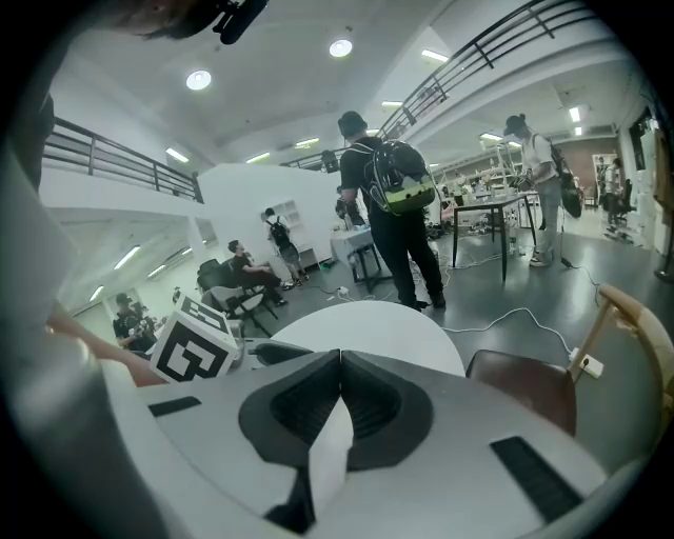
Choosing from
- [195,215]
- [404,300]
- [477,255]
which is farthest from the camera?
[195,215]

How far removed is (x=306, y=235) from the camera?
443.9cm

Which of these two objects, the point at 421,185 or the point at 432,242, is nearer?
the point at 421,185

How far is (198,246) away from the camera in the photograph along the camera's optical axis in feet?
10.21

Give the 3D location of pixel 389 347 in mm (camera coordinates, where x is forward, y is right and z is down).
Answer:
(343, 117, 182)

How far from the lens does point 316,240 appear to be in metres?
4.57

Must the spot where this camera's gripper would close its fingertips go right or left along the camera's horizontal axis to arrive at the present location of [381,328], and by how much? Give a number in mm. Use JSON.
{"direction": "right", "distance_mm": 120}

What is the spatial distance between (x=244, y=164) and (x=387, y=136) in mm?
5114

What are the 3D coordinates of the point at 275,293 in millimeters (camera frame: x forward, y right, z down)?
(2758, -1155, 415)

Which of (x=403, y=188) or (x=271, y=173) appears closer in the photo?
(x=403, y=188)

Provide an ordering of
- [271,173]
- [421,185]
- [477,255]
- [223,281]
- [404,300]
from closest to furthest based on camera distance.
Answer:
[421,185] → [404,300] → [477,255] → [223,281] → [271,173]

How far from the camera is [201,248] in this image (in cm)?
315.3

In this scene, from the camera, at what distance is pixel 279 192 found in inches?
160.26

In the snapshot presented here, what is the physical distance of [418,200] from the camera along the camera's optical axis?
0.79 metres

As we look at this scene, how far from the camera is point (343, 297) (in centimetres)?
223.3

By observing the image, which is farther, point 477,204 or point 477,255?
point 477,255

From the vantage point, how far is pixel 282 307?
103.70 inches

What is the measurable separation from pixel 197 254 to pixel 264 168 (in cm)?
293.7

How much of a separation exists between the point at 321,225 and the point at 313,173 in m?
1.66

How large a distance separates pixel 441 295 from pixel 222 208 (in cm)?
530.3

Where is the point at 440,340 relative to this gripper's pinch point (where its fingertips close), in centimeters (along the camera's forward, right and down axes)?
(17.2, 21.5, 9.1)

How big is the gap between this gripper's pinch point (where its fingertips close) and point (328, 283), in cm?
292.7

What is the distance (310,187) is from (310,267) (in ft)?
7.86

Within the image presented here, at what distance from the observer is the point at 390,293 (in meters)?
1.91

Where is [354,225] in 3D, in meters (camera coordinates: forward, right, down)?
(2.065, 0.202, -0.593)

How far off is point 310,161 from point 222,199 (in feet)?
13.18

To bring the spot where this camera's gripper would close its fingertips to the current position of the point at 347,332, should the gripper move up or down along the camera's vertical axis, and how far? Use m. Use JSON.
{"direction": "down", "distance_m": 0.131}
